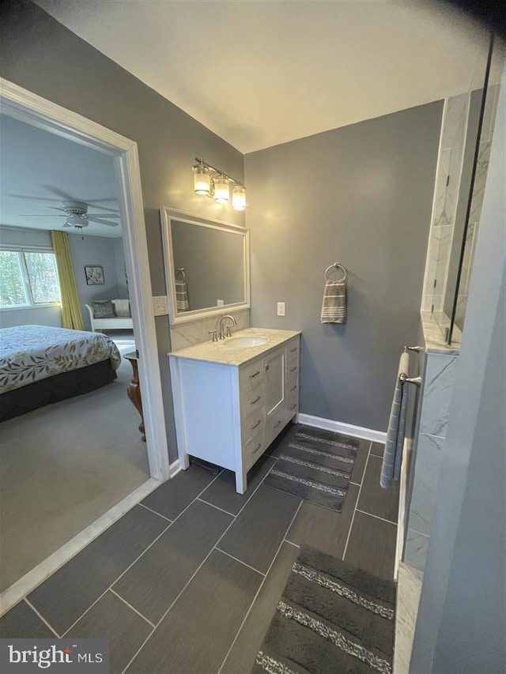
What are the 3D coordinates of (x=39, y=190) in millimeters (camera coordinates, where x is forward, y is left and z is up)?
(3227, 2600, 1785)

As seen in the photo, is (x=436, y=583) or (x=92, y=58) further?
(x=92, y=58)

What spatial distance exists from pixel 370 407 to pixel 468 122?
1868mm

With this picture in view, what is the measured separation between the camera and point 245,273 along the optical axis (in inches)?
97.9

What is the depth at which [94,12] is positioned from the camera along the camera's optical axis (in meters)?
1.07

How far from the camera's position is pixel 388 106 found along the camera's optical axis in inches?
67.2

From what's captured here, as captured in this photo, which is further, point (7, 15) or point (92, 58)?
point (92, 58)

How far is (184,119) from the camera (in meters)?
1.75

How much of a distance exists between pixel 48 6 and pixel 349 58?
134cm

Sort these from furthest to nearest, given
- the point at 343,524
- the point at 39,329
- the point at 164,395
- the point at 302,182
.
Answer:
the point at 39,329 > the point at 302,182 > the point at 164,395 > the point at 343,524

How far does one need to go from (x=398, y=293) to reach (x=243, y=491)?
1.77 meters

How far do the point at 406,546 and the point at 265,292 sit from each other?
196 centimetres

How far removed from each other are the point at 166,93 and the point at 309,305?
5.60ft

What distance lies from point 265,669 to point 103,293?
24.4 ft

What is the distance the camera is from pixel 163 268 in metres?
1.70

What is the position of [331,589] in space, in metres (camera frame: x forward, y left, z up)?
(1.18, -0.35, -1.13)

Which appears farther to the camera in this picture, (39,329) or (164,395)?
(39,329)

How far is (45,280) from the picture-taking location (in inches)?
228

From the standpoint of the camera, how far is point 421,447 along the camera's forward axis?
106 cm

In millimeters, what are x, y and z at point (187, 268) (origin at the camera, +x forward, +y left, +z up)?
(1904, 470, 495)

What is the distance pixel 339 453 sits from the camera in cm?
209

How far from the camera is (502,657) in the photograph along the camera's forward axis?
0.42 metres

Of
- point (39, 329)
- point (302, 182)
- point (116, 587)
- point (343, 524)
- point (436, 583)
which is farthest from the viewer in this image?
point (39, 329)
